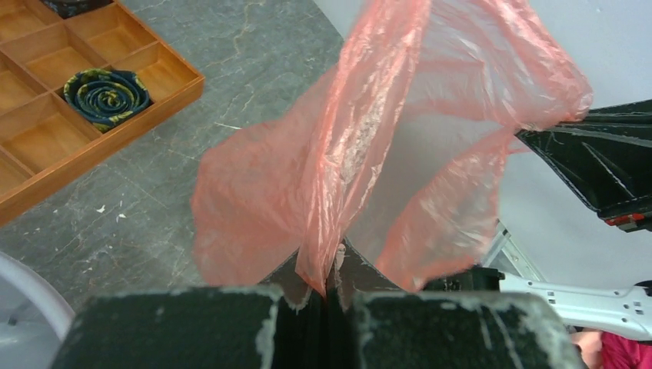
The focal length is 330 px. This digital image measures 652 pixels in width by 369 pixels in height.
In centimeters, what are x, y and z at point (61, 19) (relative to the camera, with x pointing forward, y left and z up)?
(45.6, 37.3, 23.0)

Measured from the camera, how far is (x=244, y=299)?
0.032m

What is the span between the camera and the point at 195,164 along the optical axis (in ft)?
1.650

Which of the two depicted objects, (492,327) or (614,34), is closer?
(492,327)

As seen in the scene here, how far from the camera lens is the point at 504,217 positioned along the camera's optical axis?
2.462 feet

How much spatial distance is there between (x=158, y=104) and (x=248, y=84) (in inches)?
7.28

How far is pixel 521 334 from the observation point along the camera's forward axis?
30mm

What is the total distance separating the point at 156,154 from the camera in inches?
19.03

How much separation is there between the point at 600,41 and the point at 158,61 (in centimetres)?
69.3

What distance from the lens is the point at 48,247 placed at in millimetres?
385

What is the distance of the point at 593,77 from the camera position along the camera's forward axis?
529mm

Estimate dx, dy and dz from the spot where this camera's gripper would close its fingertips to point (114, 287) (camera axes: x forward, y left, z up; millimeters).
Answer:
(248, 259, -105)

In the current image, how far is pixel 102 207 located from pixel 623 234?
0.844 m

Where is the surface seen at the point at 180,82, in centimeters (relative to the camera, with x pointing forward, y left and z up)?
(53.3, 24.3, 16.6)

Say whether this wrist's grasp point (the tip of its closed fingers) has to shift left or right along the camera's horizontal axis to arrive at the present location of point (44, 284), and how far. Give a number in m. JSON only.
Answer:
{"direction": "left", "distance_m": 0.143}

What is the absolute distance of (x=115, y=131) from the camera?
42.4 centimetres

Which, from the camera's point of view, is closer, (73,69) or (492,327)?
(492,327)

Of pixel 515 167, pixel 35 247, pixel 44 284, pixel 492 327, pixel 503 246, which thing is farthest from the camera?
pixel 503 246

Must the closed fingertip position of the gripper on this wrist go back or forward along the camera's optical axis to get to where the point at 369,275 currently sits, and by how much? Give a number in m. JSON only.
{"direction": "back", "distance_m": 0.064}

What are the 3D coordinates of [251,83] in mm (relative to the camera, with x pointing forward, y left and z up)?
(613, 148, 189)

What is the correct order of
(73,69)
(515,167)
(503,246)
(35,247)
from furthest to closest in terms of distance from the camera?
(503,246)
(515,167)
(73,69)
(35,247)

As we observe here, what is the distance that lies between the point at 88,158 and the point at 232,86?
0.858 feet

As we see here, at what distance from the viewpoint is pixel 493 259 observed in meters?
0.703

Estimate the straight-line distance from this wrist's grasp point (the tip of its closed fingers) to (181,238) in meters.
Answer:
0.368

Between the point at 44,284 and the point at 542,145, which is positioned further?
the point at 542,145

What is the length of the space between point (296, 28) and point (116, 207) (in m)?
0.521

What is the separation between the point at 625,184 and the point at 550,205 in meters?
0.520
